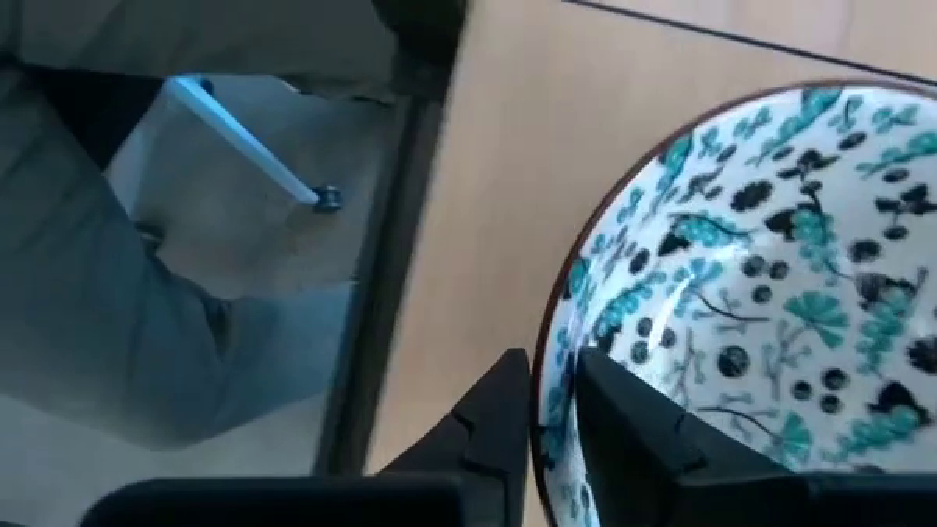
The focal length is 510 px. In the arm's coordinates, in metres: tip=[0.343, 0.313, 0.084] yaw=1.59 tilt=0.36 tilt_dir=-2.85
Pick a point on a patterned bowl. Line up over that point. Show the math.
Patterned bowl: pixel (780, 265)
Where the gripper would land: (556, 368)
Error right in the image ≈ 0.060 m
Error up in the image ≈ 0.024 m
Image right, in the arm's axes = (cos(yaw), sin(yaw)) = (cos(1.59), sin(1.59)) = (-0.019, 1.000)
Image up, in the arm's axes = (-sin(yaw), cos(yaw)) = (-1.000, -0.019)
Move = error right * image right + error up * image up = 0.060 * (-0.019, 1.000) + 0.024 * (-1.000, -0.019) = (-0.025, 0.060) m
Target = tip + move = (0.343, 0.313) + (-0.025, 0.060) = (0.318, 0.373) m
Distance to move = sqrt((-0.025)^2 + 0.060^2) = 0.065 m
Already lined up (within 0.02 m)? 0.065 >= 0.02, so no
